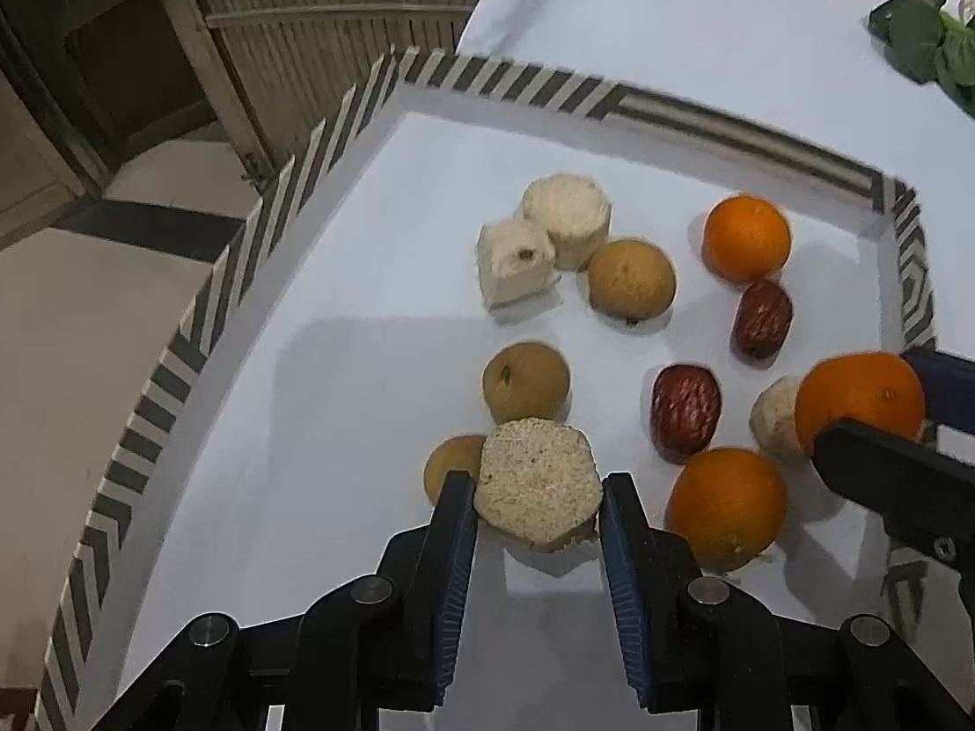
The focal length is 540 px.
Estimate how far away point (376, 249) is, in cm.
19.3
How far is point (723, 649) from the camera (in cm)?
6.5
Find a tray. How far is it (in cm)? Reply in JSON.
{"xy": [348, 356], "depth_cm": 17.4}
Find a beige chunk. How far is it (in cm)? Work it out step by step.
Position in the image: (539, 484)
Endpoints: (530, 543), (550, 420)
Size in the image = √((550 − 530)² + (543 − 420)²) = 125 px
Actual size ≈ 2.8 cm
Distance from the camera = focal length × actual size / size in the image = 540 × 2.8 / 125 = 12.1 cm
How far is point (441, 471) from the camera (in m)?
0.138
